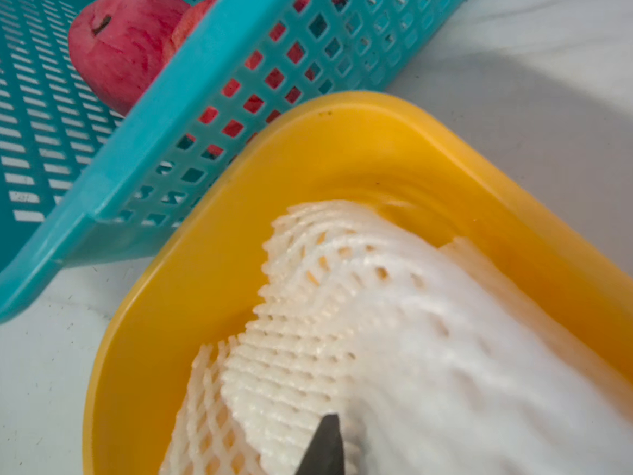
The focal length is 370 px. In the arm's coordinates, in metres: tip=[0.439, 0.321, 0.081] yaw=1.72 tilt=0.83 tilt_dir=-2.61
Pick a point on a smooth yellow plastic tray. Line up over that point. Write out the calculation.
Smooth yellow plastic tray: at (353, 147)
Where the gripper would land: (373, 433)
Offset right in the image ≈ -0.013 m
Offset up in the image ≈ 0.084 m
Image right, in the arm's axes = (cos(yaw), sin(yaw)) = (cos(1.72), sin(1.72)) = (-0.149, 0.989)
Image up, in the arm's axes = (-sin(yaw), cos(yaw)) = (-0.989, -0.149)
Move = offset right × image right + offset up × image up = -0.013 × (-0.149, 0.989) + 0.084 × (-0.989, -0.149) = (-0.081, -0.025) m
Goal = tip + move = (0.439, 0.321) + (-0.081, -0.025) = (0.358, 0.296) m
Distance to move = √((-0.081)² + (-0.025)²) = 0.085 m
Lined up already (within 0.02 m)? 0.085 ≥ 0.02, so no
